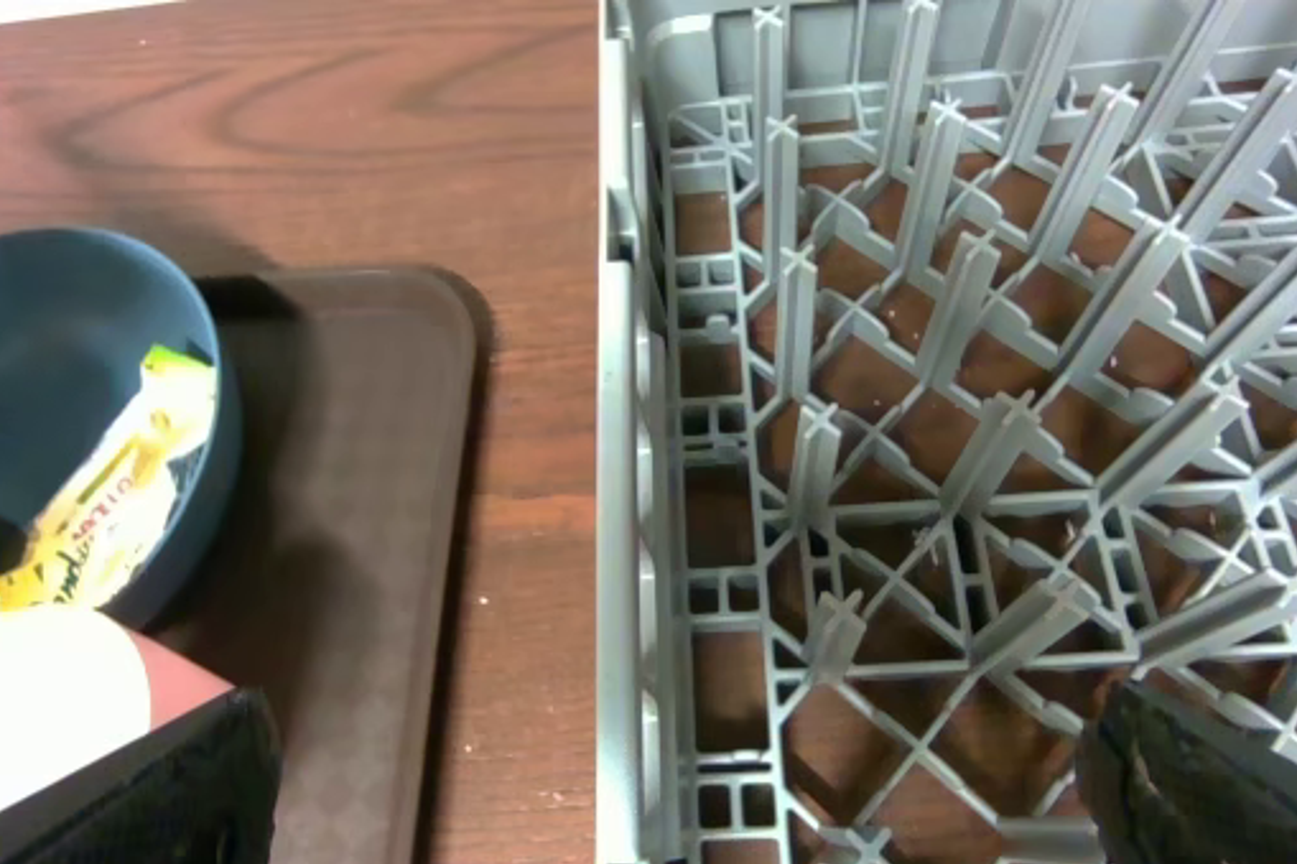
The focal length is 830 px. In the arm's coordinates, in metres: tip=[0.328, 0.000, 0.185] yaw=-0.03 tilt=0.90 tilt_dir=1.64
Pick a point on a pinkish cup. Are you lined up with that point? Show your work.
Pinkish cup: at (14, 740)
Where the gripper would land if it went straight down: (735, 826)
Gap right in the image ≈ -0.185 m
Gap up in the image ≈ 0.016 m
Image right, in the arm's axes = (cos(yaw), sin(yaw)) = (cos(-0.03), sin(-0.03)) = (1.000, -0.030)
Image up, in the arm's axes = (-sin(yaw), cos(yaw)) = (0.030, 1.000)
Move = gap right × image right + gap up × image up = -0.185 × (1.000, -0.030) + 0.016 × (0.030, 1.000) = (-0.185, 0.022) m
Goal = tip + move = (0.328, 0.000) + (-0.185, 0.022) = (0.143, 0.022) m
Distance to move = √((-0.185)² + 0.022²) = 0.186 m
Lined up (within 0.02 m)? 0.186 ≥ 0.02, so no
